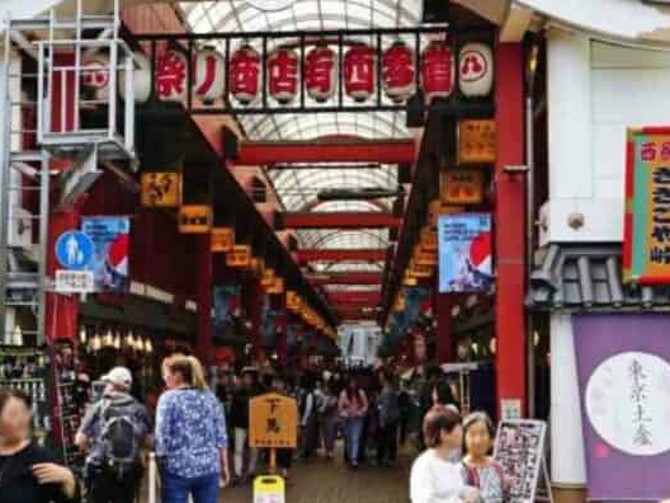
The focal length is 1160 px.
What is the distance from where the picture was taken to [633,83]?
579 inches

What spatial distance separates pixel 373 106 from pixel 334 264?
4455 centimetres

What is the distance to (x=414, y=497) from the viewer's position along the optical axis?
7.31m

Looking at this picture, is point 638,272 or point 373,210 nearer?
point 638,272

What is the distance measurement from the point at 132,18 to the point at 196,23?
494 centimetres

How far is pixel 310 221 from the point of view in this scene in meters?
38.5

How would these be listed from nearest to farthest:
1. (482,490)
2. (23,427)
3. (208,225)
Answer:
1. (23,427)
2. (482,490)
3. (208,225)

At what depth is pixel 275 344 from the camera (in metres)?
44.6

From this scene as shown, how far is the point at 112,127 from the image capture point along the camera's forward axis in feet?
44.8

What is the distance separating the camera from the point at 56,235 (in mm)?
15510

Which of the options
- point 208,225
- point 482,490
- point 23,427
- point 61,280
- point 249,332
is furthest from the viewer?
point 249,332

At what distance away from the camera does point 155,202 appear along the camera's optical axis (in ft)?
66.3

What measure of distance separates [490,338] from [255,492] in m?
7.69

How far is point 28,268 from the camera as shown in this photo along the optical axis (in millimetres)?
15273

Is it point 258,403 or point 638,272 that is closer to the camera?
point 638,272

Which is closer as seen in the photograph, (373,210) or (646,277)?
(646,277)

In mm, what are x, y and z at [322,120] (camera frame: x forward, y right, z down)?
(33159, -355, -3725)

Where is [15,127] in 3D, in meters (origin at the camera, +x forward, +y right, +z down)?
(15.00, -4.17, -1.62)

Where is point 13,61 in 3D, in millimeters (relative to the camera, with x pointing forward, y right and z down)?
(14905, -4172, -2464)

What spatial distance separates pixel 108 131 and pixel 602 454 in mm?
6859

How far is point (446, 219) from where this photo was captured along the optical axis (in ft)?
50.4

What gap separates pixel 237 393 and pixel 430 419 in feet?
39.6

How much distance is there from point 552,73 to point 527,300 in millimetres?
2855
